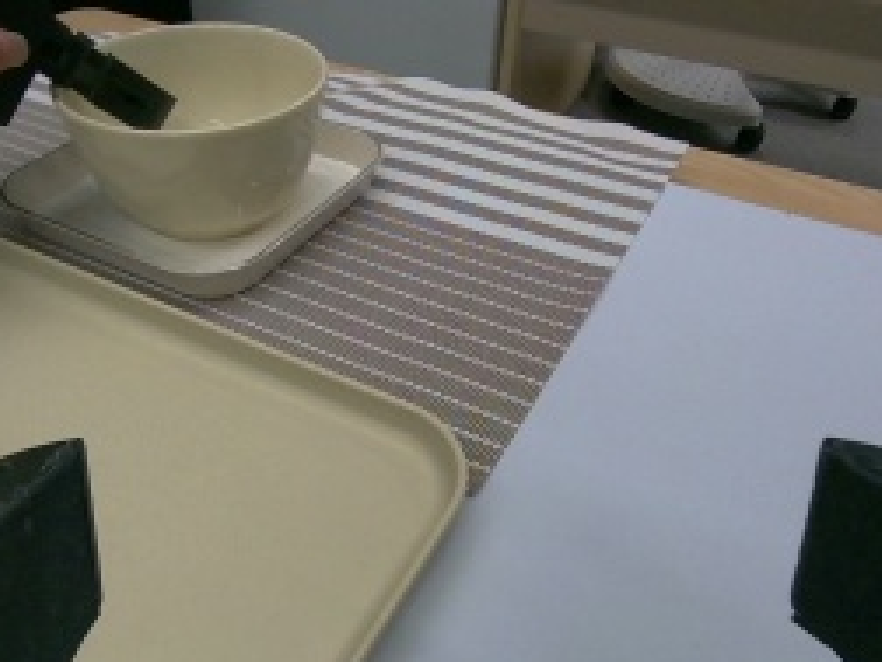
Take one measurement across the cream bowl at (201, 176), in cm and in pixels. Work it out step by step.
Real size ≈ 10.2 cm
Opposite edges: (68, 129), (316, 129)
Size in the image = 316 - 68 = 248 px
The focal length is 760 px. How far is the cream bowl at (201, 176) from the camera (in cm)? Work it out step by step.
Distance from the camera = focal length · real size / size in the image = 760 · 10.2 / 248 = 31.3 cm
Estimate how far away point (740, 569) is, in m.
0.238
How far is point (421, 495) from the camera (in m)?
0.253
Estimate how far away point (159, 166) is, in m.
0.309
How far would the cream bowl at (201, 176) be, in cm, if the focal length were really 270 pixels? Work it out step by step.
Distance from the camera = focal length · real size / size in the image = 270 · 10.2 / 248 = 11.1 cm
